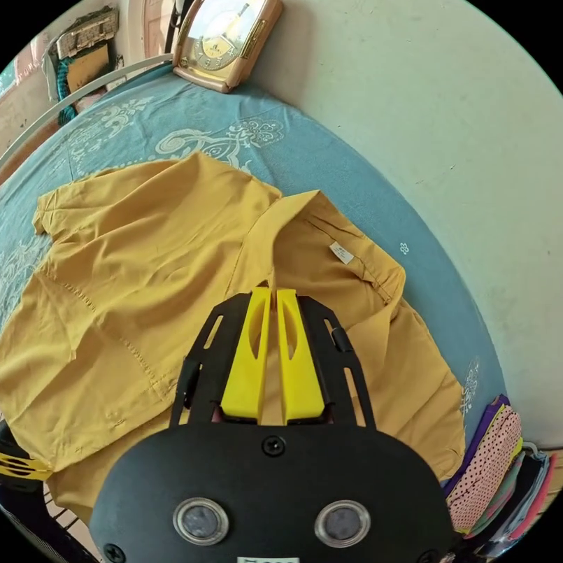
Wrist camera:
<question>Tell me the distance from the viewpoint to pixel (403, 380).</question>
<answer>235 mm</answer>
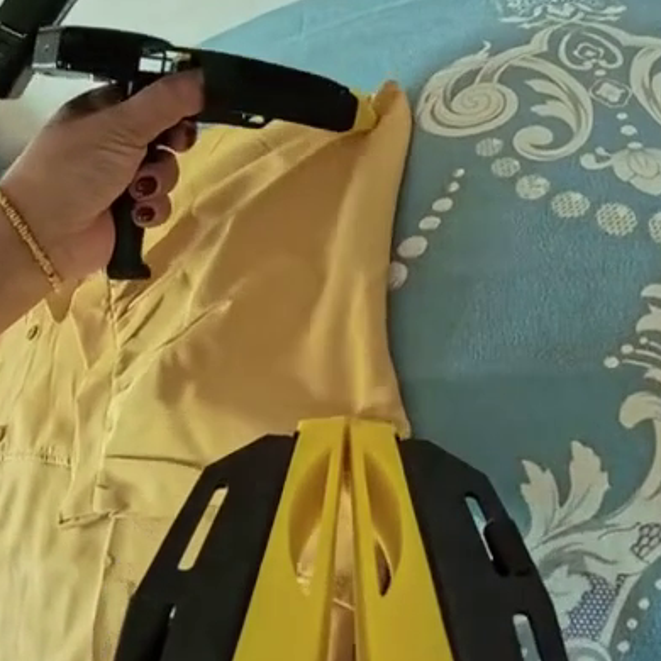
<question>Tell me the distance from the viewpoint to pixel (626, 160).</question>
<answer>203 mm</answer>
